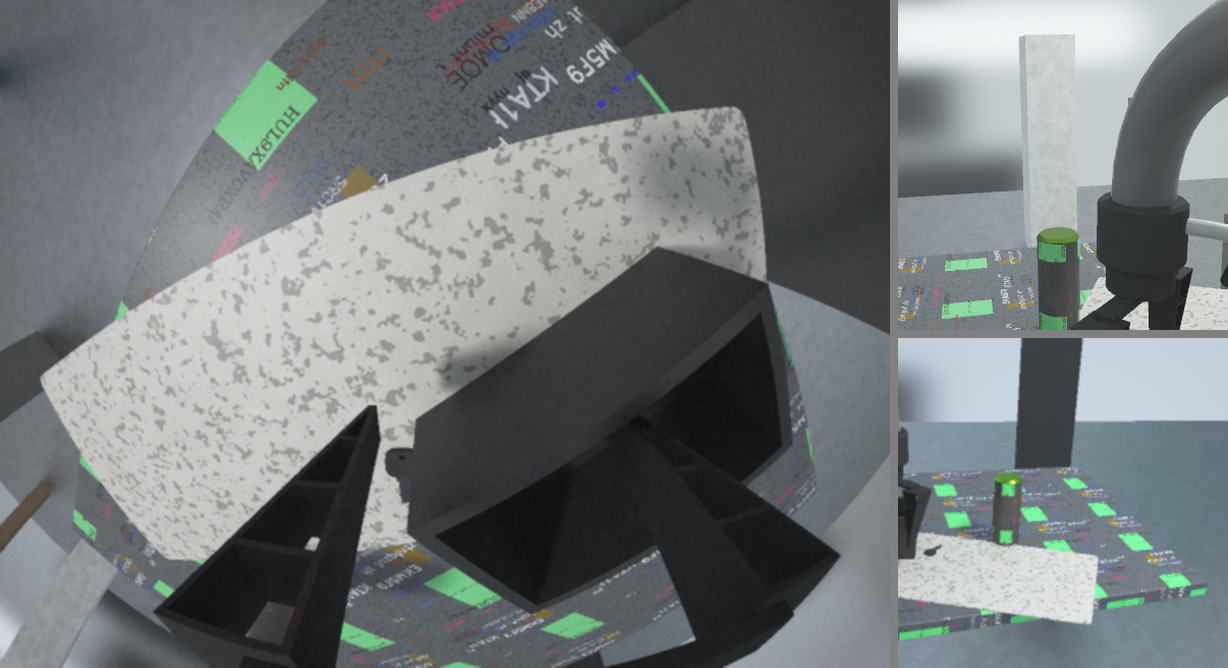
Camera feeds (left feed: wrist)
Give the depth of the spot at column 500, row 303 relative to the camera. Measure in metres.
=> About 0.179 metres.
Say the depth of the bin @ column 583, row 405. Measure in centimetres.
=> About 12.2 centimetres.
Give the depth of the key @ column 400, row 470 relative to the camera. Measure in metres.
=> About 0.209 metres.
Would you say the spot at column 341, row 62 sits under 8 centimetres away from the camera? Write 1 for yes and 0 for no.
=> 0
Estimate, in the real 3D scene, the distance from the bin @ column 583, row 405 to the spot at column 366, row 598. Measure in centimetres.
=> About 28.4 centimetres.
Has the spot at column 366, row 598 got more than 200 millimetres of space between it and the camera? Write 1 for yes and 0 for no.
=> 1
